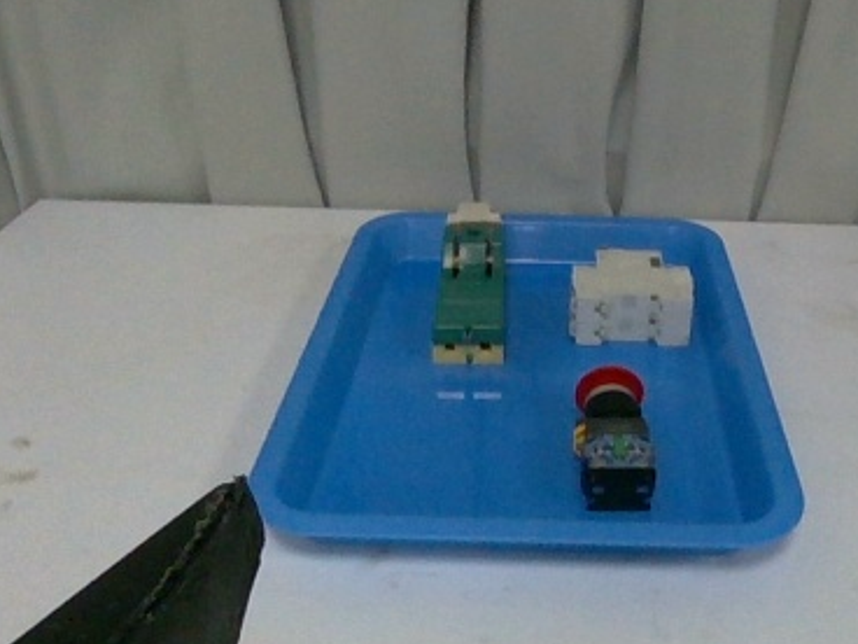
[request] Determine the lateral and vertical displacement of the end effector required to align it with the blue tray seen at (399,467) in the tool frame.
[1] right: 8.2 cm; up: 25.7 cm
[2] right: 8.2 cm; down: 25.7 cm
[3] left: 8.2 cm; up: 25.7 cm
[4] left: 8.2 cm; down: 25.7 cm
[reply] 4
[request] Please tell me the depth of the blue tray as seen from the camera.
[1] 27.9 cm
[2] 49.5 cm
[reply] 2
